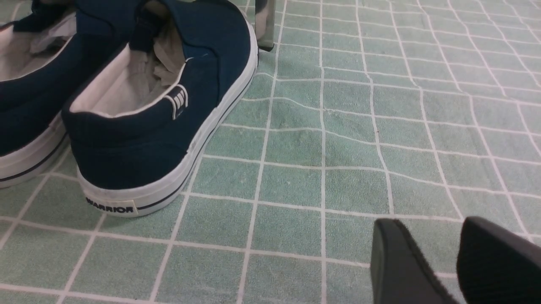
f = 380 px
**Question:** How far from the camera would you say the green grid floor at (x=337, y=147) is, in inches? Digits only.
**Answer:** 12.8

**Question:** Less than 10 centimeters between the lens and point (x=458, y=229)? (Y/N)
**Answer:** N

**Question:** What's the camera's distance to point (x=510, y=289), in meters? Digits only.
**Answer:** 0.095

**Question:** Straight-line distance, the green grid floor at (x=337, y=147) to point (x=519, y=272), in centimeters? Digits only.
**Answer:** 23.6

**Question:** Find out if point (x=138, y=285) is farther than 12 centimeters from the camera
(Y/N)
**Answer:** Y

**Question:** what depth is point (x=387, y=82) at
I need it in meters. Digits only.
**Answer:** 0.409

